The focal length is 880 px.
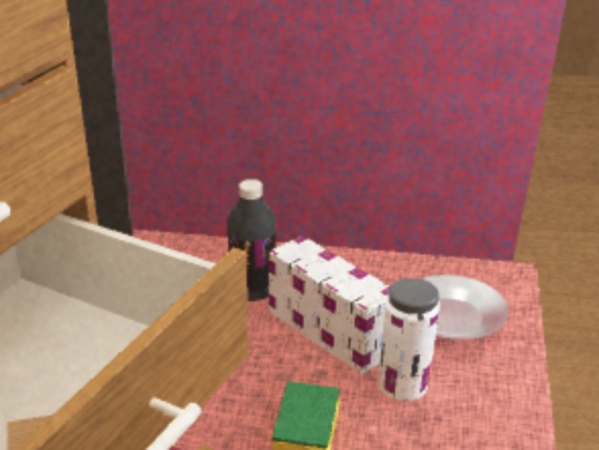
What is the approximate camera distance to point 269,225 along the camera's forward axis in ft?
3.905

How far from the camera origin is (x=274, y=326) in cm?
119.1

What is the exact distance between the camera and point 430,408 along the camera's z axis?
1.063 metres

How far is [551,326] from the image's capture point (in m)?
2.538

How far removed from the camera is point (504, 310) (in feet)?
3.940

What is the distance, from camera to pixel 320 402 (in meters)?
1.020
